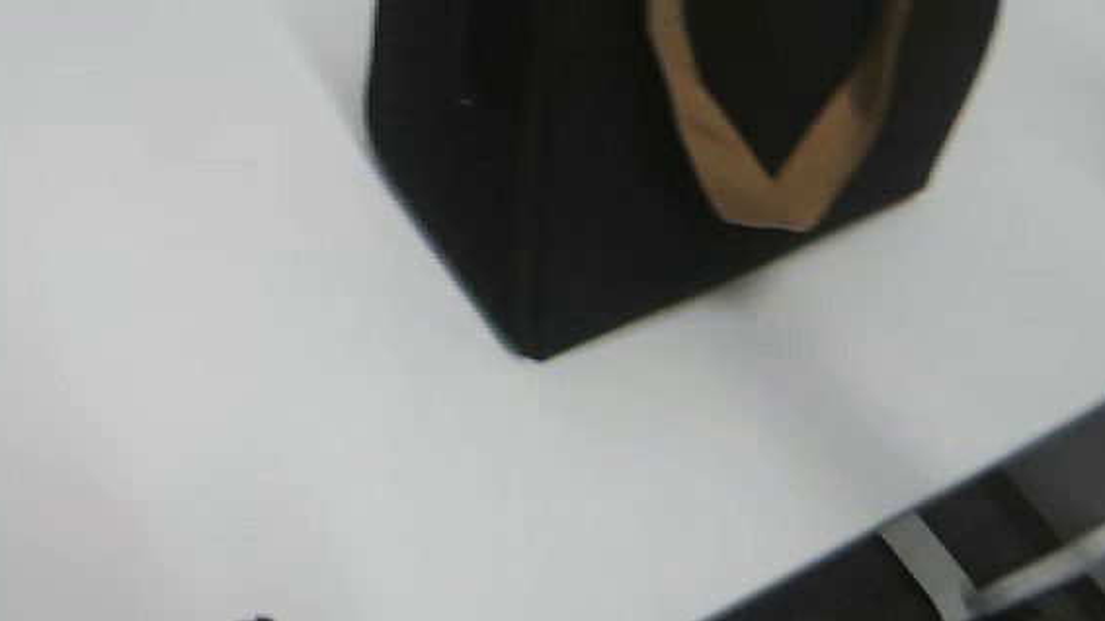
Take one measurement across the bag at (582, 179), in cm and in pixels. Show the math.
Physical span ≈ 26.6 cm
Edges: (393, 179), (926, 179)
Apparent span = 926 − 393 = 533 px
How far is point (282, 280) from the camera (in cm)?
42.7
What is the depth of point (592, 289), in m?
0.400
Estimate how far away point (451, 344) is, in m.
0.419
